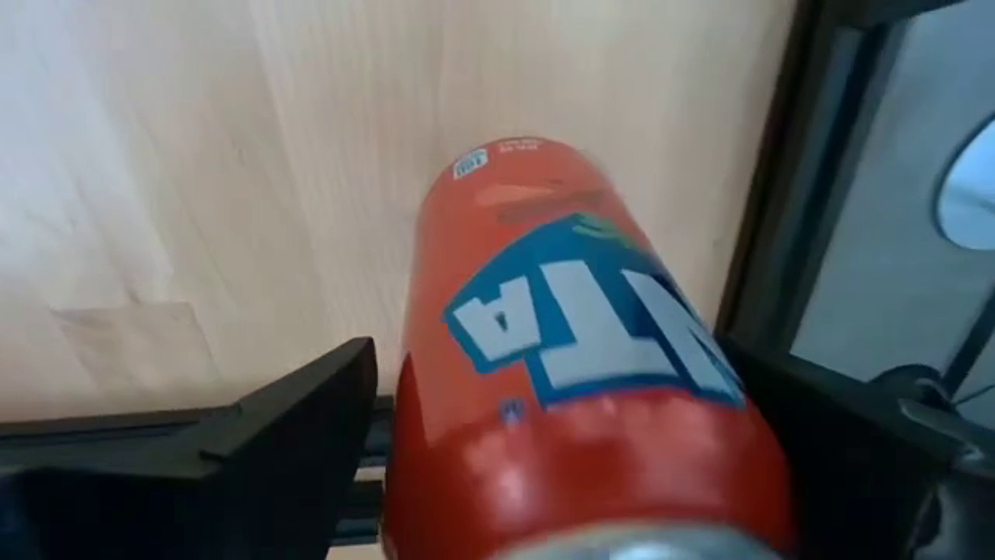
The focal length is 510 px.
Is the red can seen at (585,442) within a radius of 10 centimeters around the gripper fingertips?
Yes
